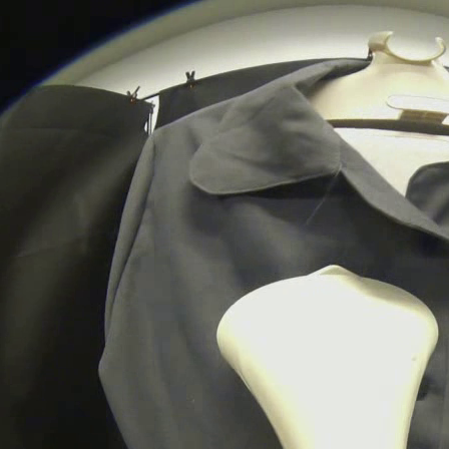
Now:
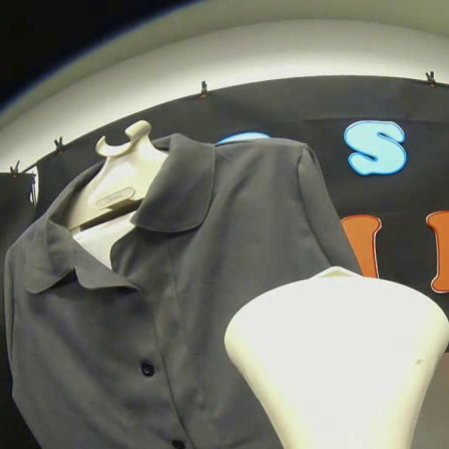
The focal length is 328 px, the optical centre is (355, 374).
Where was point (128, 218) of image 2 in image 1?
out of view
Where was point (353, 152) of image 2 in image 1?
out of view
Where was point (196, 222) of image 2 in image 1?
out of view
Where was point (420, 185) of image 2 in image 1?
out of view
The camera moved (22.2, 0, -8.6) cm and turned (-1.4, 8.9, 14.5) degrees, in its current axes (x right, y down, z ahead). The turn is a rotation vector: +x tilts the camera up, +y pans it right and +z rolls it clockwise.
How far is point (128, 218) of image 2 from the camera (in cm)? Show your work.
Match in image 1: out of view, so can't triangulate
Estimated depth ≈ 22.3 cm
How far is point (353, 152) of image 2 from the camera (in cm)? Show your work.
Match in image 1: out of view, so can't triangulate
Estimated depth ≈ 77.5 cm
